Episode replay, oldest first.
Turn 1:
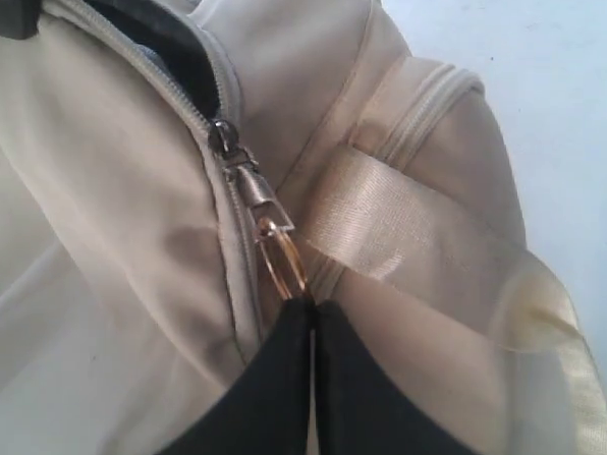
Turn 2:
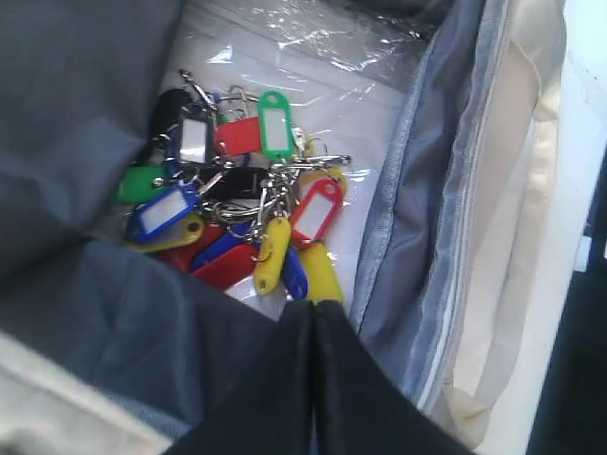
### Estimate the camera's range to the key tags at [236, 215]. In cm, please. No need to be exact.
31 cm

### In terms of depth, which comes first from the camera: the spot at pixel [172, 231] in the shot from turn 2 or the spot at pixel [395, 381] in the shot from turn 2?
the spot at pixel [395, 381] in the shot from turn 2

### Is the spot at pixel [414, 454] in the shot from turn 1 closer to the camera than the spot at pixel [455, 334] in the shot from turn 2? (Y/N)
Y

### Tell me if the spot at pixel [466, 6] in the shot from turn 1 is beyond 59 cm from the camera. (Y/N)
N

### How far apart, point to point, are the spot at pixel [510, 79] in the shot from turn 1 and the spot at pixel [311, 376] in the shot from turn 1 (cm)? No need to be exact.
29 cm

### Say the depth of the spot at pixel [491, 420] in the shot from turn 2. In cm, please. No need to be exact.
36 cm

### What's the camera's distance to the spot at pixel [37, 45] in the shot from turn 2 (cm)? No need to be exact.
29 cm

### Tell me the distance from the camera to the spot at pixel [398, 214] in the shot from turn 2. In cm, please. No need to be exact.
25 cm

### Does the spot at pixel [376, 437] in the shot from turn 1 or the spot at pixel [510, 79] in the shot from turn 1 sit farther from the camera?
the spot at pixel [510, 79] in the shot from turn 1

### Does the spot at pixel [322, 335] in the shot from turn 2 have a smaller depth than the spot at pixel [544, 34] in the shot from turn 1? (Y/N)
Y

